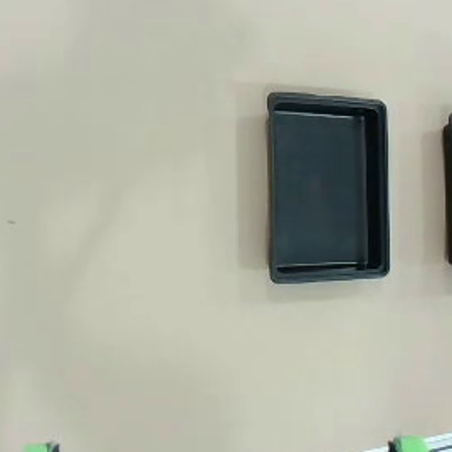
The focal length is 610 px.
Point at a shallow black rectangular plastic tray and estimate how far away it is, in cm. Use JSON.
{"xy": [328, 141], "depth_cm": 63.4}
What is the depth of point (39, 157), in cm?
54.5
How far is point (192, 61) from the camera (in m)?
0.582
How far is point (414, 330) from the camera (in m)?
0.685
